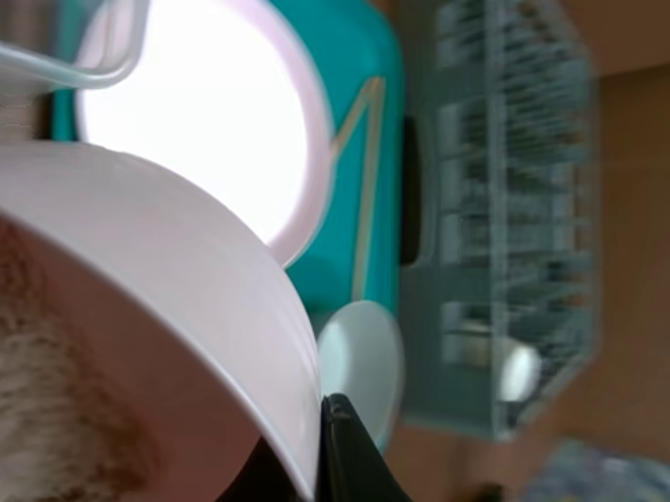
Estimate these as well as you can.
Q: Say which is more distant from the camera: the point at (215, 188) or the point at (404, 271).
A: point at (404, 271)
Q: What margin of depth does the point at (584, 310) have over the point at (253, 205)? Report lengths in cm. Digits only.
A: 48.0
Q: What's farther from the viewpoint: the point at (641, 366) or the point at (426, 105)?
A: point at (641, 366)
